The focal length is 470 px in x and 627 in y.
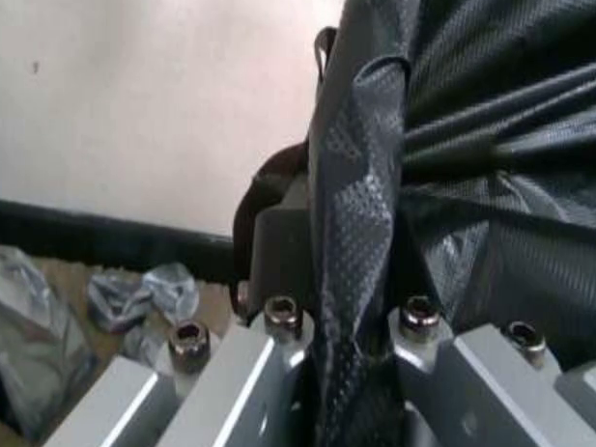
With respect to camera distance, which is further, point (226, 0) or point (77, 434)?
point (226, 0)

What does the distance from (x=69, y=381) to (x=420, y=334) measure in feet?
1.067

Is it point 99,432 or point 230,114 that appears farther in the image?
point 230,114

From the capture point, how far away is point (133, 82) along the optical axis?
1.200 feet

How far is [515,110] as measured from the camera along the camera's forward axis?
0.162 meters

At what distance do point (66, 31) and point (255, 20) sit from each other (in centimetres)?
13.9

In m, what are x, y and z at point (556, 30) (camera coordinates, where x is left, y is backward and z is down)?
(-0.084, -0.154, -0.047)

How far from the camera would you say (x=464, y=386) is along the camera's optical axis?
0.086 m

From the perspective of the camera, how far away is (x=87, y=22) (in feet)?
1.082

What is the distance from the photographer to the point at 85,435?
0.076 meters

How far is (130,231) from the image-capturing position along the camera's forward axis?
1.495 feet

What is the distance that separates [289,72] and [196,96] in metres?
0.078

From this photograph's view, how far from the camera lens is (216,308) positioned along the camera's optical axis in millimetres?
504

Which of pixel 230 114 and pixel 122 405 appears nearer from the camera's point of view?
pixel 122 405

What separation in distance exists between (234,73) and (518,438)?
1.109 feet

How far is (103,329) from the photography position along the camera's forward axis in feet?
1.436

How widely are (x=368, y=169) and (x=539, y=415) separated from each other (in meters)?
0.049

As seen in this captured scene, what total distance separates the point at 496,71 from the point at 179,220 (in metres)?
0.361

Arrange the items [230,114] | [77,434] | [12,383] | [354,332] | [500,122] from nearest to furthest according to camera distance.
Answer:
[77,434] < [354,332] < [500,122] < [12,383] < [230,114]

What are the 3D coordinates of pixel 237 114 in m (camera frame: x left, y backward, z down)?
(0.054, -0.404, -0.071)

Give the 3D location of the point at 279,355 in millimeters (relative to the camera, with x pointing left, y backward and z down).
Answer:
(4, -94, 19)

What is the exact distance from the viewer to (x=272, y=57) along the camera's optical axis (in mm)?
379

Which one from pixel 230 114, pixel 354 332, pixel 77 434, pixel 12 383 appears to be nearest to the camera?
pixel 77 434
